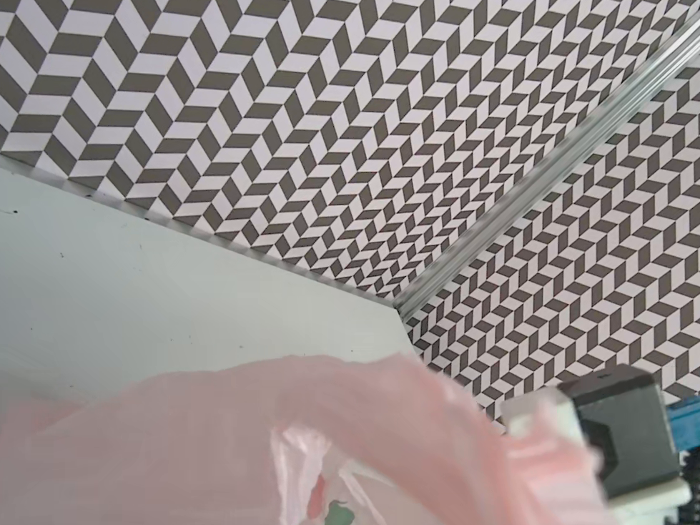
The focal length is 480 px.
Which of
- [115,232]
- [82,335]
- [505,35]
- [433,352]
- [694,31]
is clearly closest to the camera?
[82,335]

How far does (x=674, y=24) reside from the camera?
615 mm

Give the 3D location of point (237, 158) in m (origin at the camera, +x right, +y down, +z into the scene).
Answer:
(-0.112, -0.097, 0.569)

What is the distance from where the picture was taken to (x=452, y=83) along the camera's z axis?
0.585 meters

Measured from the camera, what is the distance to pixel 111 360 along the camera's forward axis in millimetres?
418

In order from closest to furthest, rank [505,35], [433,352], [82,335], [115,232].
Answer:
[82,335]
[115,232]
[505,35]
[433,352]

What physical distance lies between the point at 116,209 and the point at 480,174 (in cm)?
45.8

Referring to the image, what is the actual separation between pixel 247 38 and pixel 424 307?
1.607ft

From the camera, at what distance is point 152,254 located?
20.28 inches

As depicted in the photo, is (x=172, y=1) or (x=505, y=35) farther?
(x=505, y=35)

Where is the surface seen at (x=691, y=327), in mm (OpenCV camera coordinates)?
(441, 75, 550)

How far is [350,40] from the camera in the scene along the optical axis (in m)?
0.517

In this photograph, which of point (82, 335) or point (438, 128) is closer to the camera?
point (82, 335)

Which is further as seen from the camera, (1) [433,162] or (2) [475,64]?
(1) [433,162]

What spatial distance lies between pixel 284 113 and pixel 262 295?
18.7cm

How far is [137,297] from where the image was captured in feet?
1.550

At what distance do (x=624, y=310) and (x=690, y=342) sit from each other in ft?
0.301

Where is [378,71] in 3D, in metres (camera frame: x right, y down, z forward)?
(0.038, -0.184, 0.549)

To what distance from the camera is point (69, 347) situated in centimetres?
40.3

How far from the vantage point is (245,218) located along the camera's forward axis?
2.056 ft

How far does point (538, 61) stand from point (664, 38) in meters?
0.196

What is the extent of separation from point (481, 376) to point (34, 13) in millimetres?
627

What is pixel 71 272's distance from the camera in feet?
1.464
